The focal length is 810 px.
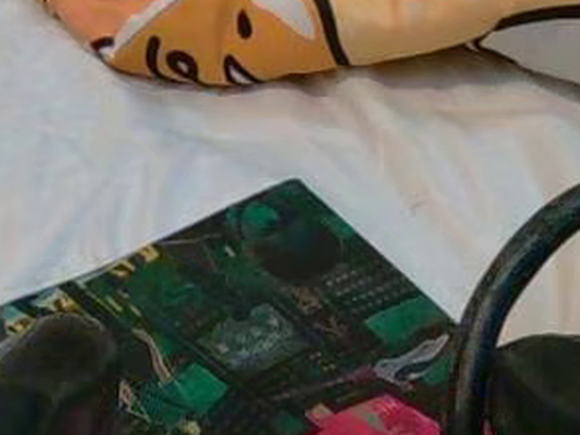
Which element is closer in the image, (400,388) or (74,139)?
(400,388)

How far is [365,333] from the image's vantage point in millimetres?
241

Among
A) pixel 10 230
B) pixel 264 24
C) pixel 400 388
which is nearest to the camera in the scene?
pixel 400 388

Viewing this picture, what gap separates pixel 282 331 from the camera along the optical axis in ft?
0.786

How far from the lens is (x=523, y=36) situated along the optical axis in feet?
1.107

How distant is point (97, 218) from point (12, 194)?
0.136 feet

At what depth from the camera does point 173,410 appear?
0.218 meters

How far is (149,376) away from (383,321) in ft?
0.238

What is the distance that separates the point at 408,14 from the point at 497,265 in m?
0.247

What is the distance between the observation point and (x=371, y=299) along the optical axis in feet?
0.825

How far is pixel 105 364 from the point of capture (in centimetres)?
9.1

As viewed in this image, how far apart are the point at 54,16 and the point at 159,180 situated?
6.56 inches

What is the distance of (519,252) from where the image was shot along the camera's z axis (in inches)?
4.49

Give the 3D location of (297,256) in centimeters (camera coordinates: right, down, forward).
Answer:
(0.2, 1.3, 26.5)

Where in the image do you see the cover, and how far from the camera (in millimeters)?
(246, 347), 235 millimeters

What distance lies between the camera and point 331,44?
1.160 feet

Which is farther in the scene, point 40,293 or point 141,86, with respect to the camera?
point 141,86

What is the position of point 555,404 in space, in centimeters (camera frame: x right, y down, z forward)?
(2.7, 1.9, 8.3)
